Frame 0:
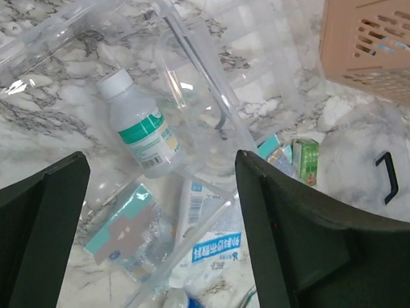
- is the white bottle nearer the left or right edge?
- Left.
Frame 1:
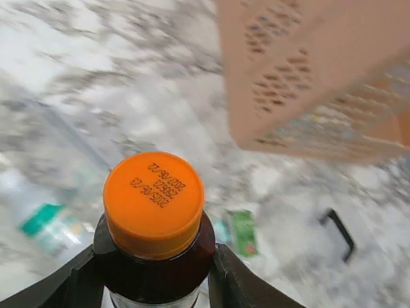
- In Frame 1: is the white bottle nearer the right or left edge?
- Left.
